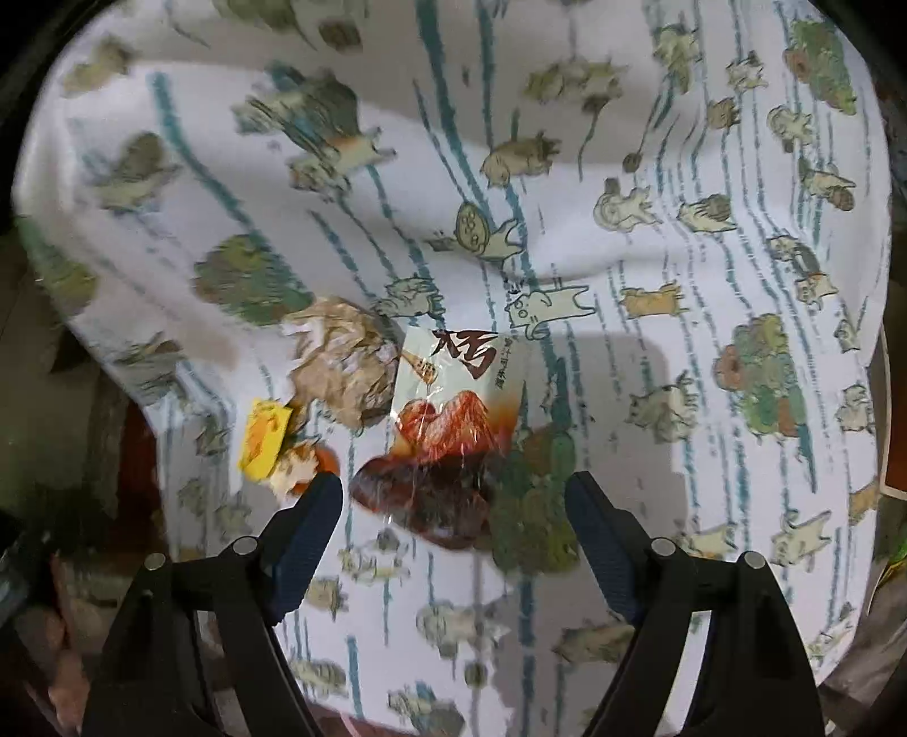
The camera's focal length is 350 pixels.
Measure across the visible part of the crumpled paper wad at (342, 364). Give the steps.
Physical size ≈ 7.0 cm
Endpoints: (338, 297), (346, 427)
Size in pixels = √((346 − 338)² + (427 − 297)²) = 130 px
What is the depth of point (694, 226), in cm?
16.2
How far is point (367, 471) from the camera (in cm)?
17.7
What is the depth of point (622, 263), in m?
0.176
